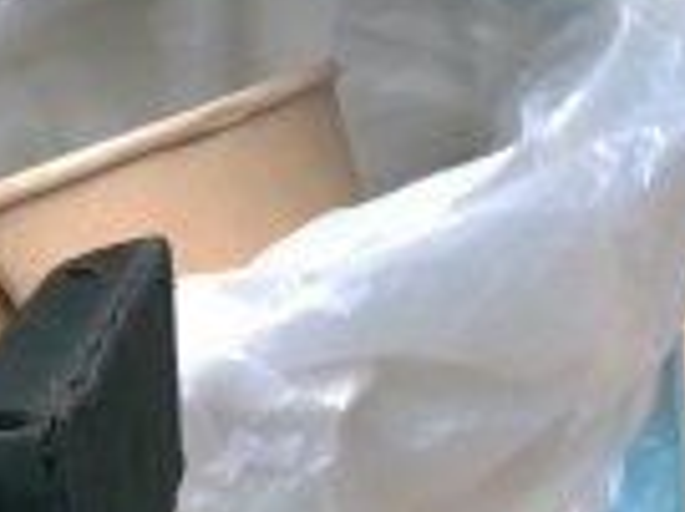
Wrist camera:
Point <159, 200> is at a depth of 6.7 inches.
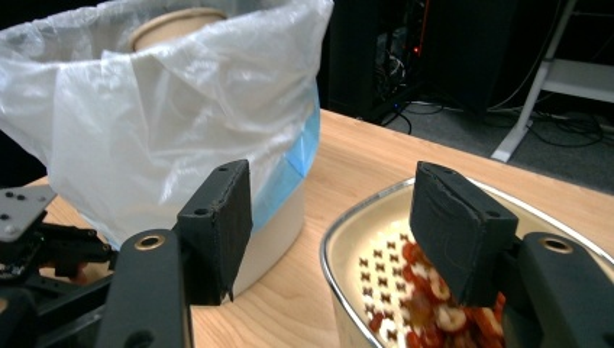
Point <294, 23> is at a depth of 8.0 inches.
